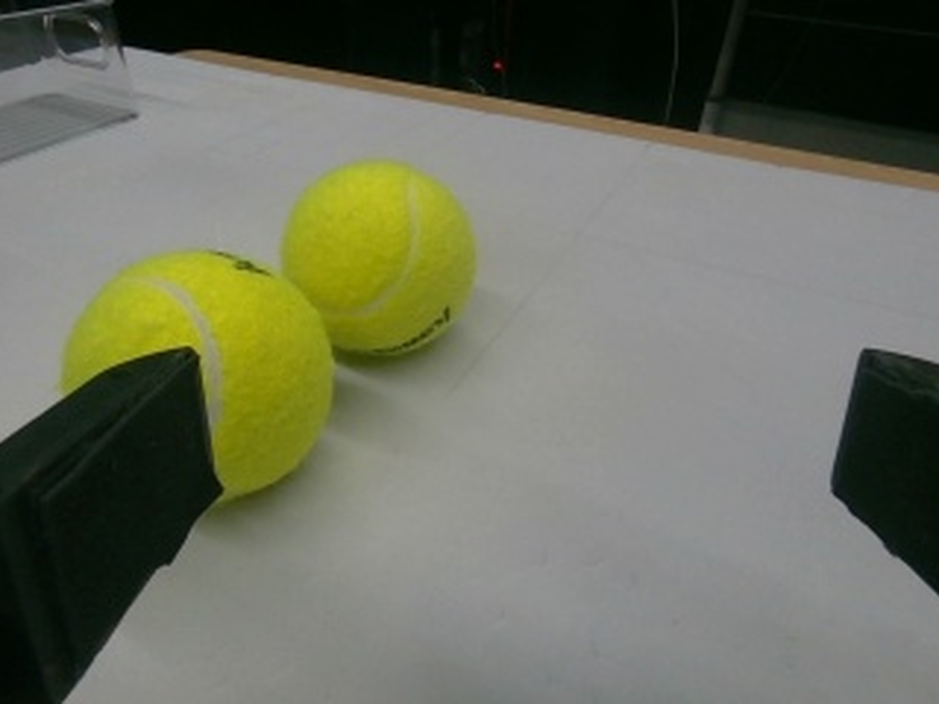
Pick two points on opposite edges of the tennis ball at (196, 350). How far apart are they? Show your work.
Physical size ≈ 6.1 cm
Opposite edges: (106, 288), (316, 434)
Size in the image = √((316 − 106)² + (434 − 288)²) = 256 px
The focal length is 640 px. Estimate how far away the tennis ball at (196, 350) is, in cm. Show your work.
Depth = focal length × physical size / size in the image = 640 × 6.1 / 256 = 15.2 cm
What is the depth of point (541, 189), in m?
0.350
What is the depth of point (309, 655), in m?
0.144
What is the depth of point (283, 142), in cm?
39.7
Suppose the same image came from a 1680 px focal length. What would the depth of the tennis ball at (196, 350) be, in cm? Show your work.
Depth = focal length × physical size / size in the image = 1680 × 6.1 / 256 = 40.0 cm
